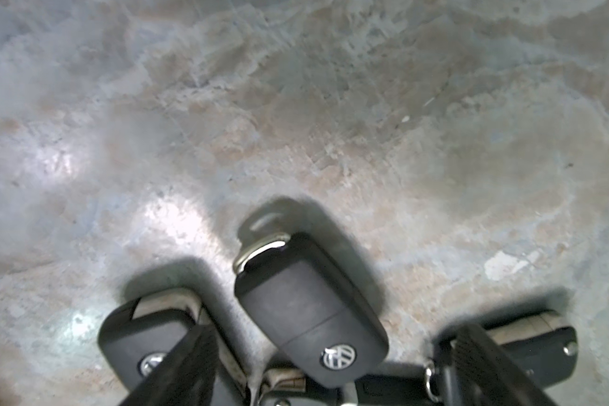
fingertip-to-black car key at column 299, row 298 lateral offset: Left: 0.011 m.
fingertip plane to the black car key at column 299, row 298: 0.013 m.
